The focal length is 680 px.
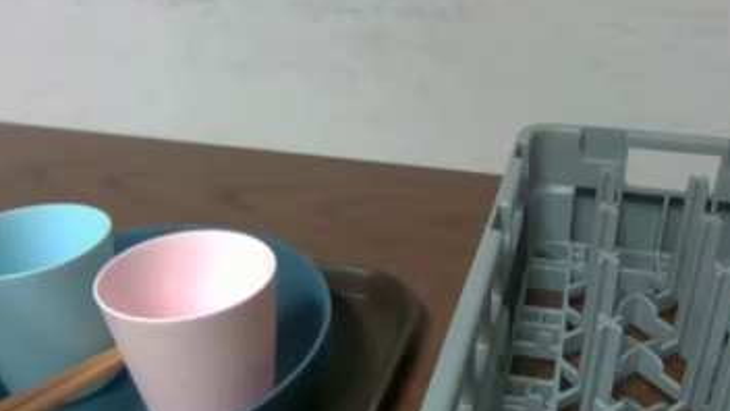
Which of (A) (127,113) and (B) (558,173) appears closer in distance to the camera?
(B) (558,173)

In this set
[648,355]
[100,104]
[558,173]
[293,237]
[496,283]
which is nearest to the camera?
[496,283]

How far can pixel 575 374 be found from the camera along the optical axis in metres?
0.350

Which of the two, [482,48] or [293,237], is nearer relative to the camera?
[293,237]

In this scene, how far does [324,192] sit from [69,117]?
1.081 ft

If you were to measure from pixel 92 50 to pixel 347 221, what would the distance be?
34.7 centimetres

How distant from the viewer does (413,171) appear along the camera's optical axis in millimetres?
637

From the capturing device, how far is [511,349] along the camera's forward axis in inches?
14.18

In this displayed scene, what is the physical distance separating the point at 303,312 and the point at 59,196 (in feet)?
1.105

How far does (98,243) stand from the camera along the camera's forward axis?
33.2 cm

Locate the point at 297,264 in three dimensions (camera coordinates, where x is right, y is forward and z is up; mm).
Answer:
(-36, 389, -34)

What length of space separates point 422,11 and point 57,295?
0.389 metres

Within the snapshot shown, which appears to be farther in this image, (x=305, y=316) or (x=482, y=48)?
(x=482, y=48)

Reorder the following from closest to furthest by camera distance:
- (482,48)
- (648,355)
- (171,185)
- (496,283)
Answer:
(496,283) → (648,355) → (482,48) → (171,185)

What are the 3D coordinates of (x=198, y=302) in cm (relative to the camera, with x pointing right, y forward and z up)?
(-8.0, 33.9, -4.8)

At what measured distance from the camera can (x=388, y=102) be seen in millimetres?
631

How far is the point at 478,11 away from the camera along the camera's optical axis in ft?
1.875

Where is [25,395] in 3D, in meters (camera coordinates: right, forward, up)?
(-0.142, 0.299, -0.081)

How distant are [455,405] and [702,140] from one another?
294 millimetres

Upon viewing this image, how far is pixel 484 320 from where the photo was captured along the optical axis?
266mm

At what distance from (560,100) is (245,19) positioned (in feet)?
0.970

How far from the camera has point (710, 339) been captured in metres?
0.314

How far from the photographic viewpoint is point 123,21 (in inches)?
27.36
